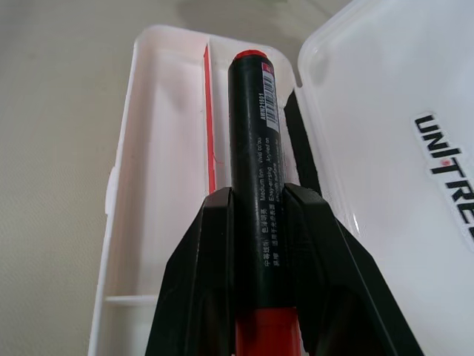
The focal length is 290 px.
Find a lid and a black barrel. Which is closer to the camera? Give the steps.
Lid: pixel (387, 68), depth ≈ 13.0 cm
Black barrel: pixel (262, 268), depth ≈ 7.7 cm
Depths: 7.7 < 13.0
Closer: black barrel
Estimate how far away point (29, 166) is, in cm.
13.3
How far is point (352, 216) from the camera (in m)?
0.133
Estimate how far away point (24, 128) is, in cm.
14.1
